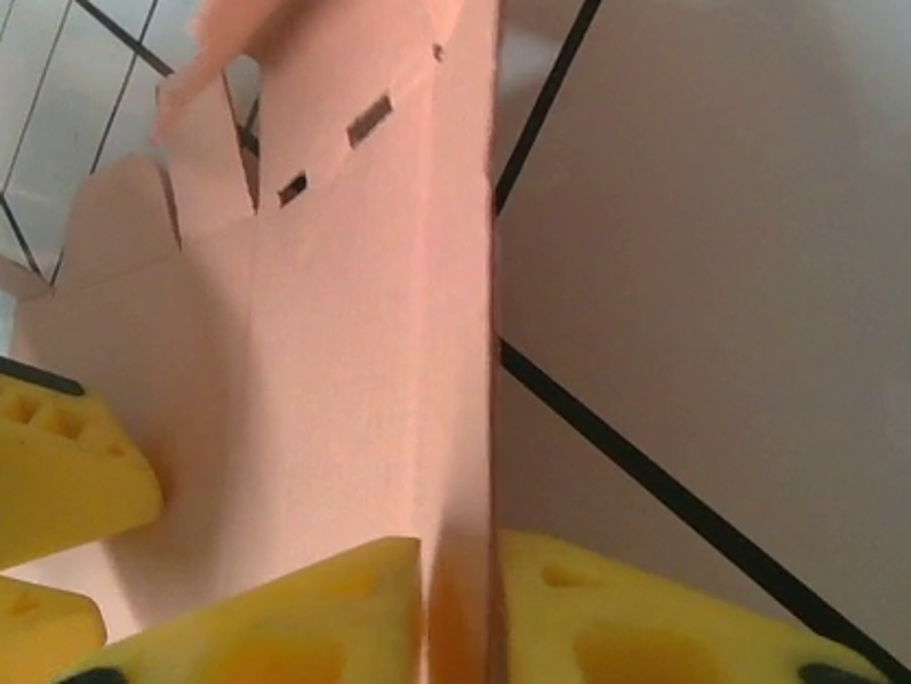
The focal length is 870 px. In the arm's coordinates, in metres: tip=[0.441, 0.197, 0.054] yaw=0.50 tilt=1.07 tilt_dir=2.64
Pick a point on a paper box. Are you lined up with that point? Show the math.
Paper box: at (376, 320)
Going straight down, the gripper lands at: (457, 579)
Error right in the picture ~ -0.056 m
Error up in the picture ~ 0.050 m
Picture right, in the arm's axes = (cos(yaw), sin(yaw)) = (cos(0.50), sin(0.50)) = (0.878, 0.479)
Picture up, in the arm's axes = (-sin(yaw), cos(yaw)) = (-0.479, 0.878)
Move = error right * picture right + error up * picture up = -0.056 * (0.878, 0.479) + 0.050 * (-0.479, 0.878) = (-0.073, 0.017) m
Target = tip + move = (0.441, 0.197) + (-0.073, 0.017) = (0.368, 0.214) m
Distance to move = sqrt((-0.073)**2 + 0.017**2) = 0.075 m
Lined up (within 0.02 m)? 0.075 >= 0.02, so no
